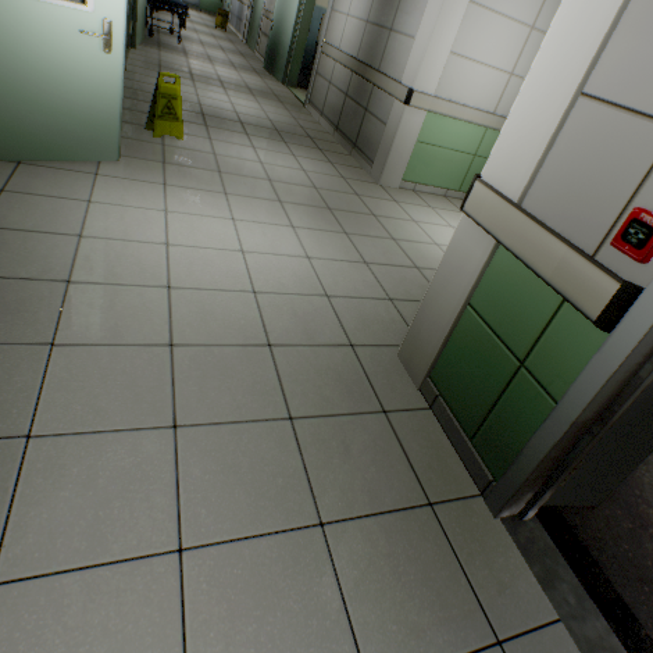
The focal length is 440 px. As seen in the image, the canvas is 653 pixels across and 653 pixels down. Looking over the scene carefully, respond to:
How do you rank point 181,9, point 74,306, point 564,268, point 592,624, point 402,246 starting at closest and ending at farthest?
point 564,268
point 592,624
point 74,306
point 402,246
point 181,9

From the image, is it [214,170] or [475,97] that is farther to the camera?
[475,97]

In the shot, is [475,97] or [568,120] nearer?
[568,120]

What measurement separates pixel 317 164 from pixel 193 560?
15.3 ft

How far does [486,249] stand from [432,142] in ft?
12.4

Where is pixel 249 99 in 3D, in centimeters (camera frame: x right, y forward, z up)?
(-127, 712, 379)

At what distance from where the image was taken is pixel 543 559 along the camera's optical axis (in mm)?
1889

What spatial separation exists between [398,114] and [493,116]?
125cm

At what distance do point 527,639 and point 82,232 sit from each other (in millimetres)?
3032

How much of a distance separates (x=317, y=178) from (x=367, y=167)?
105cm

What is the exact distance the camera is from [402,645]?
1.51 m

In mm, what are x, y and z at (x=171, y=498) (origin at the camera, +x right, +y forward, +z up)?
(-548, 1680, -602)

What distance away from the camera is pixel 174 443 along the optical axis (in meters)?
1.85

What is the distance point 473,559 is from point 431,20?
488 cm

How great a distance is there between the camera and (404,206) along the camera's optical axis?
498 cm

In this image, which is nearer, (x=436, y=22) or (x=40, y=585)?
(x=40, y=585)

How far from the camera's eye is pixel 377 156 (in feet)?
17.6

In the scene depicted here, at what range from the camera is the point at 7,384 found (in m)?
1.86

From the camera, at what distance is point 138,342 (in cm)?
222

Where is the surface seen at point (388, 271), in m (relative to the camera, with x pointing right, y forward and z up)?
(0.51, 3.55, 0.46)

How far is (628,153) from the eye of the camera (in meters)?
1.42

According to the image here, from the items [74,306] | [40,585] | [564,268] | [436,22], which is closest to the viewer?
[40,585]

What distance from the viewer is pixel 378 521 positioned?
1822mm
